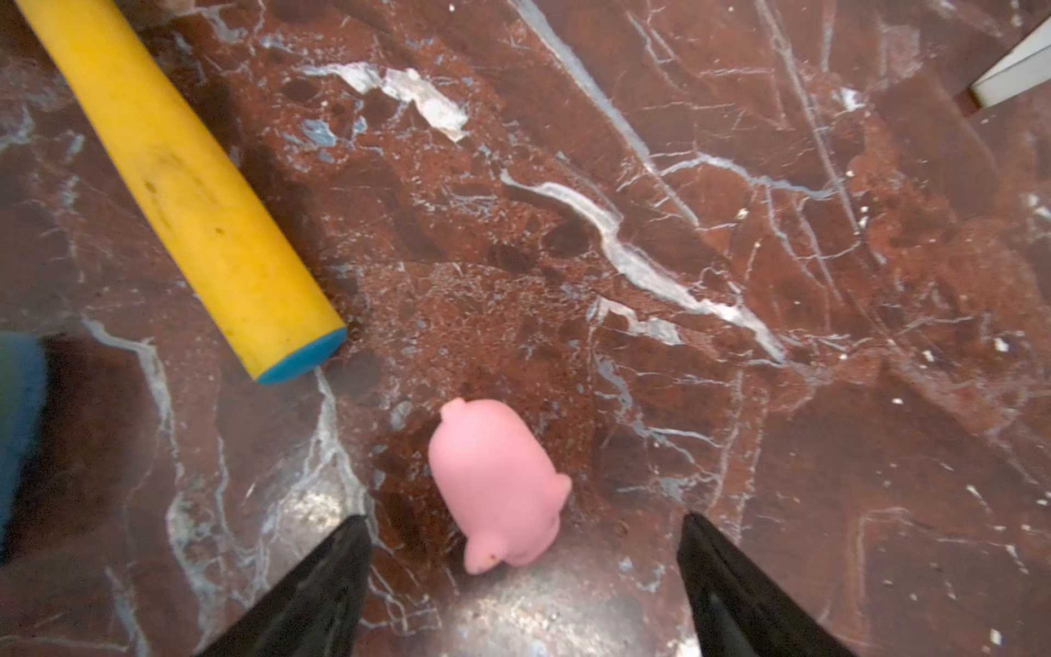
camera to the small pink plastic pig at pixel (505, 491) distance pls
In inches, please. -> 3.8 in
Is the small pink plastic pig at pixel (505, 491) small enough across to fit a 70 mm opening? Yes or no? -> yes
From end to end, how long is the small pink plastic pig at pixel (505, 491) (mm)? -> 45 mm
